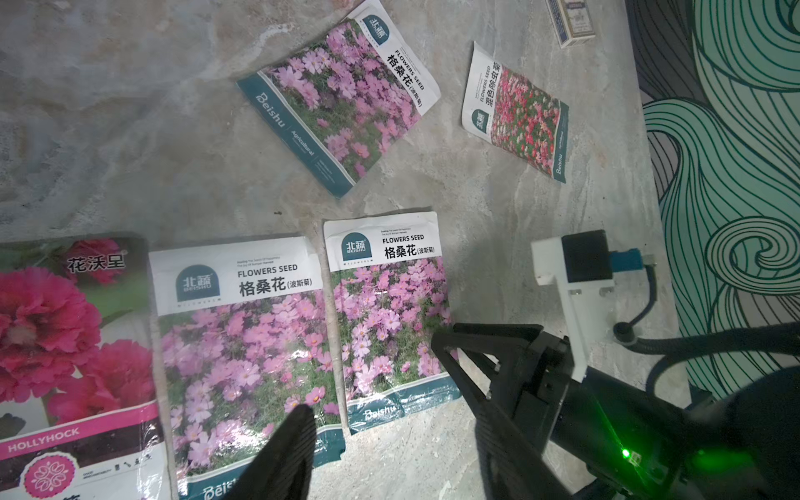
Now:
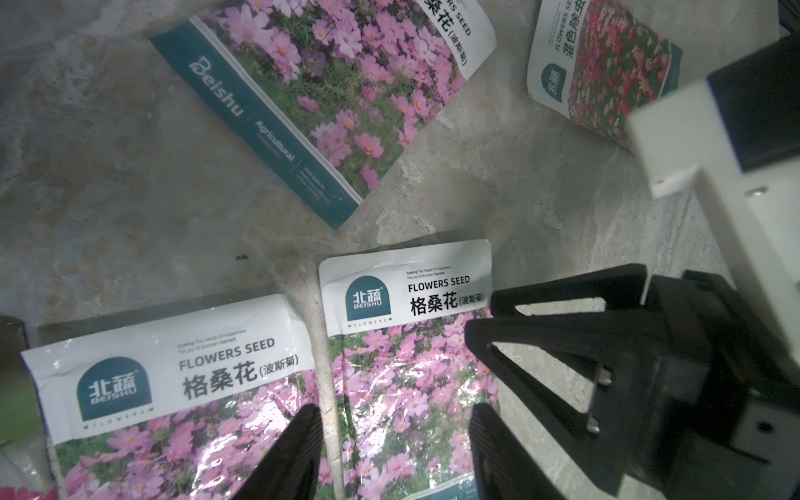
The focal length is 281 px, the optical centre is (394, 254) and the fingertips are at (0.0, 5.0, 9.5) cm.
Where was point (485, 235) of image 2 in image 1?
[433, 210]
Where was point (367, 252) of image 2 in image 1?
[356, 218]
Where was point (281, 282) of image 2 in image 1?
[301, 231]
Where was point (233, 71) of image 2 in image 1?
[280, 101]
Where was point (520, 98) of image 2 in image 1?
[458, 129]
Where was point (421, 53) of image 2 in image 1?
[392, 98]
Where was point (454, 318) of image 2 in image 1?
[414, 262]
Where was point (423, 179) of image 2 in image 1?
[394, 175]
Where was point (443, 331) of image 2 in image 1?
[407, 270]
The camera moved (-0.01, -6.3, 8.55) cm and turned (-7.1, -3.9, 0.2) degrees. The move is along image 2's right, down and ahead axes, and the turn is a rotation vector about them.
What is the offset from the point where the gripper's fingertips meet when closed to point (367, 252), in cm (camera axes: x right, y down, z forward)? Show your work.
In image 1: (356, 218)
Lens distortion: small
Without the rotation = (356, 218) rotated by (7.1, 3.9, -0.2) degrees = (374, 182)
Shift in y = 182 - 252 = -70 px
Pixels from centre = 182 - 254 = -72 px
Depth = (focal length * move down - pixels from centre * move ahead) / shift = (281 * (-6.3) - (-72) * 8.55) / (-70) = (-1770.3 - (-615.6)) / (-70) = -1154.7 / (-70) = 16.5 cm
Right of the camera = (x - centre x) * depth / focal length = (367 - 394) * 16.5 / 281 = -1.6 cm
Down from the camera = (y - centre y) * depth / focal length = (252 - 254) * 16.5 / 281 = -0.1 cm
Offset = (right, down, depth) - fingertips = (-1.6, -0.1, 16.5) - (0.0, 5.0, 9.5) = (-1.6, -5.1, 7.0) cm
Between the fingers? no
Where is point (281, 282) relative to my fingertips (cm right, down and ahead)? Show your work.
In image 1: (301, 231)
Lens distortion: small
Without the rotation = (301, 231) rotated by (7.1, 3.9, -0.2) degrees = (320, 197)
Shift in y = 197 - 282 = -85 px
Pixels from centre = 197 - 254 = -57 px
Depth = (focal length * move down - pixels from centre * move ahead) / shift = (281 * (-6.3) - (-57) * 8.55) / (-85) = (-1770.3 - (-487.35)) / (-85) = -1282.95 / (-85) = 15.1 cm
Right of the camera = (x - centre x) * depth / focal length = (281 - 394) * 15.1 / 281 = -6.1 cm
Down from the camera = (y - centre y) * depth / focal length = (282 - 254) * 15.1 / 281 = 1.5 cm
Offset = (right, down, depth) - fingertips = (-6.1, 1.5, 15.1) - (0.0, 5.0, 9.5) = (-6.1, -3.5, 5.6) cm
Between the fingers? no
